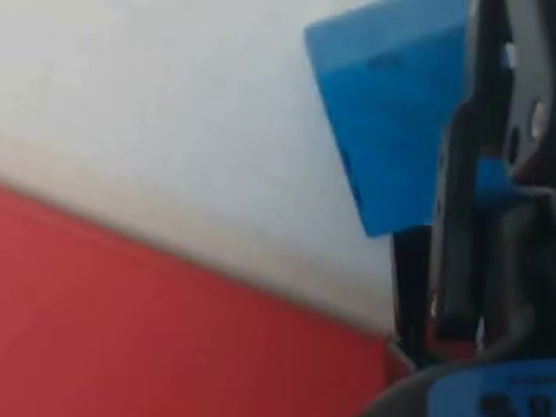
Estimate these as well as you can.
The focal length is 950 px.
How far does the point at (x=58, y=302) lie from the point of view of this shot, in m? 0.312m
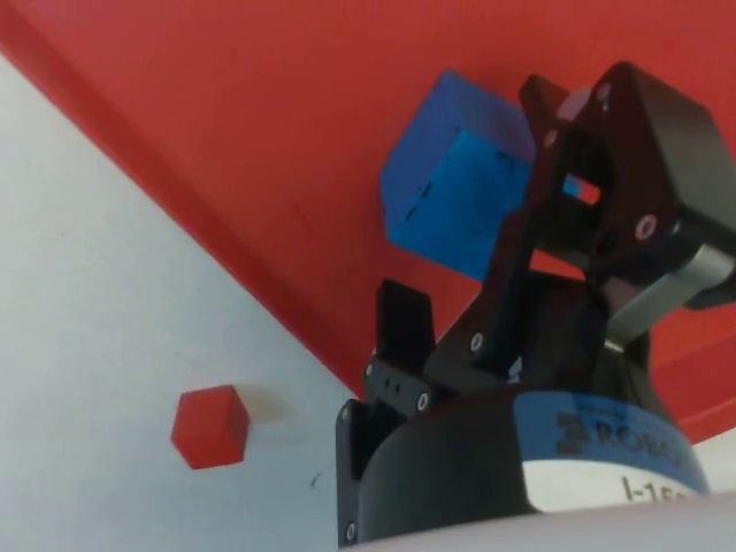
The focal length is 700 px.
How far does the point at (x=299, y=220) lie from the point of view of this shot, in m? 0.297m
